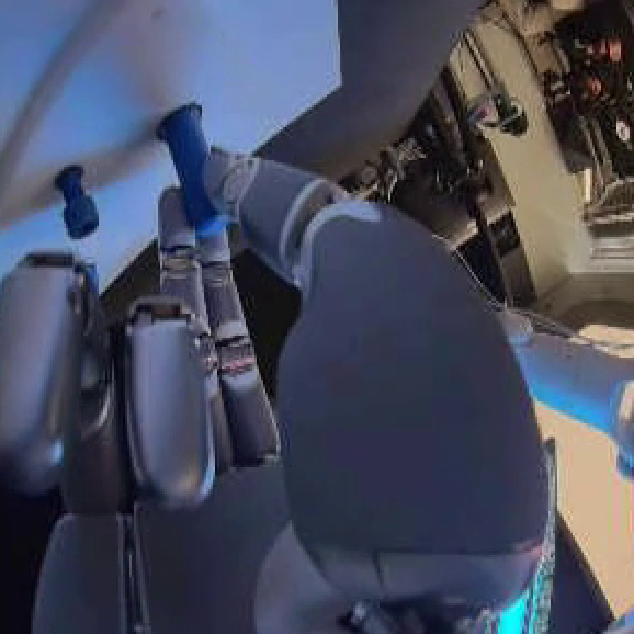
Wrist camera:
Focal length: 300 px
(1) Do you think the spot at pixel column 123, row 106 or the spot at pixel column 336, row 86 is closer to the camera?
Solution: The spot at pixel column 123, row 106.
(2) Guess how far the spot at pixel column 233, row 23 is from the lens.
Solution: 8.3 centimetres.
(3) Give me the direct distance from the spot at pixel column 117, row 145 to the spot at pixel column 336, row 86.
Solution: 16.0 centimetres.
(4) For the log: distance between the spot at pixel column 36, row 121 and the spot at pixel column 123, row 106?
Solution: 3.1 centimetres.
